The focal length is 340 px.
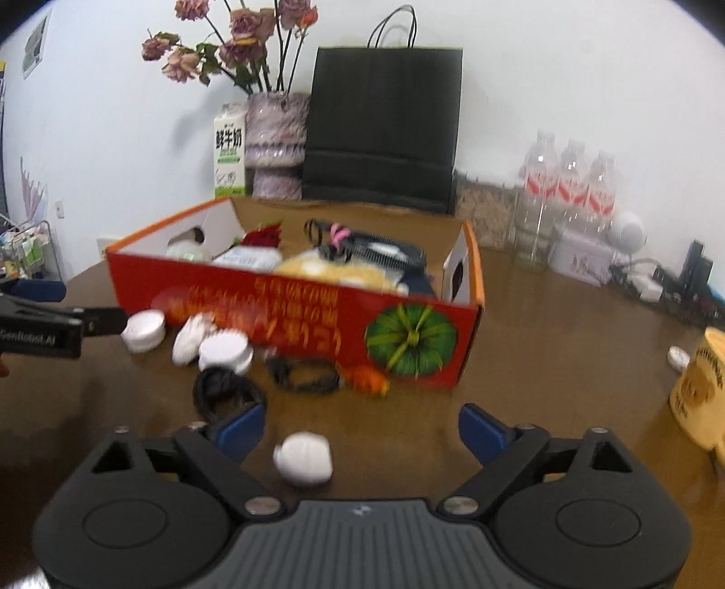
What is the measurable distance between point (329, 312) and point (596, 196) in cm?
55.1

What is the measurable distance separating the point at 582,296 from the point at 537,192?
0.197 m

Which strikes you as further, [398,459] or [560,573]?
[398,459]

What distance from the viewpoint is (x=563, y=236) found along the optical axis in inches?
17.93

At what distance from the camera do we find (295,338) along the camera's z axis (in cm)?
23.7

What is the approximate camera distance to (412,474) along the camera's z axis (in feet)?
0.573

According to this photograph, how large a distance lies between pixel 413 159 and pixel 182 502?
21.26 inches

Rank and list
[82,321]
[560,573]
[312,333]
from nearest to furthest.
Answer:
[560,573], [82,321], [312,333]

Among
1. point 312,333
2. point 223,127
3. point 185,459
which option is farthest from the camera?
point 223,127

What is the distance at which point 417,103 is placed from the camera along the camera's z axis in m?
0.436

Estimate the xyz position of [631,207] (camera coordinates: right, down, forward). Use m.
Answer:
(0.529, -0.237, 0.480)

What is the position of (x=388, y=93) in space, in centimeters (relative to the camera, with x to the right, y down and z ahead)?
(3.8, -37.4, 44.4)

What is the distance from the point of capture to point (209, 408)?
186 mm

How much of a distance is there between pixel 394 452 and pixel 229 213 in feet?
1.300

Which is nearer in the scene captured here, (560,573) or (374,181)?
(560,573)

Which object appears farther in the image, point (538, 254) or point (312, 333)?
point (538, 254)

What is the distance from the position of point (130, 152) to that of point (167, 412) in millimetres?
1020

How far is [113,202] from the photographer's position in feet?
2.874

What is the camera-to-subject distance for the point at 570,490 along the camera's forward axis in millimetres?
54

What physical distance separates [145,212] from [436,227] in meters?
0.935

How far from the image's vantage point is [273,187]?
58.7 cm

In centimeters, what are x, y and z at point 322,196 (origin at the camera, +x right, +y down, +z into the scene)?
(-7.4, -23.0, 56.1)

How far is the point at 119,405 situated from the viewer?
0.189m
